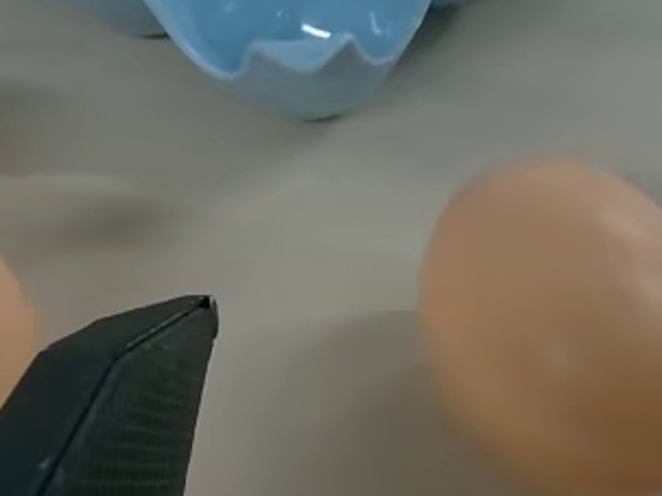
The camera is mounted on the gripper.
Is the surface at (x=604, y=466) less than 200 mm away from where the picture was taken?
Yes
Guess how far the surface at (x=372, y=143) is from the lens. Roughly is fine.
172 mm
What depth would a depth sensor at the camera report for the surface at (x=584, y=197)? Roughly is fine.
106 mm
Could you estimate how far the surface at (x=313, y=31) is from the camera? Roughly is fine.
188 mm
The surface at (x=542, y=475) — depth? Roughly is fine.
104 mm
